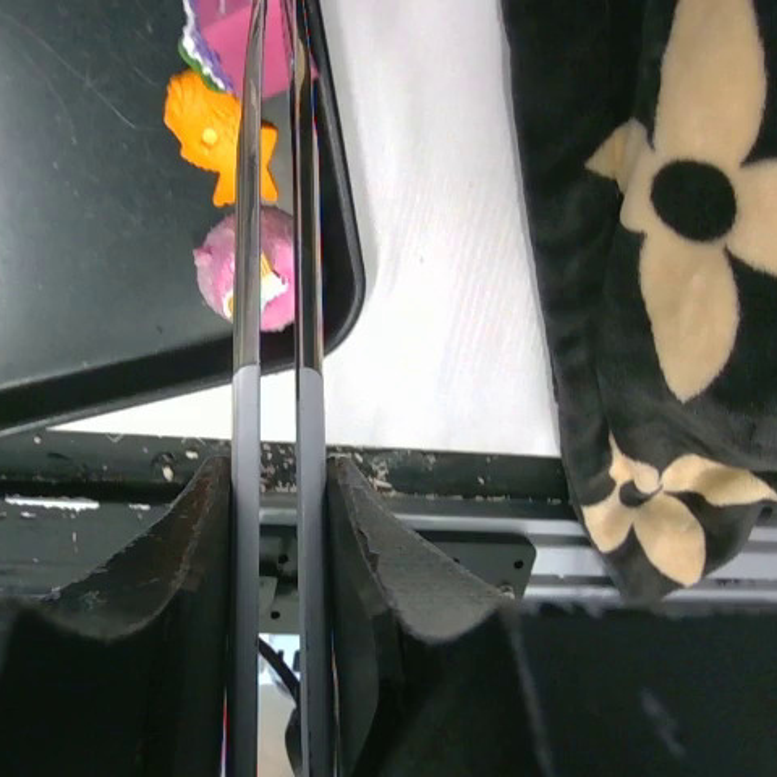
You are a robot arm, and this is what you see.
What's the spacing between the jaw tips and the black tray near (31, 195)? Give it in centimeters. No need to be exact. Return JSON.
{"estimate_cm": 22}

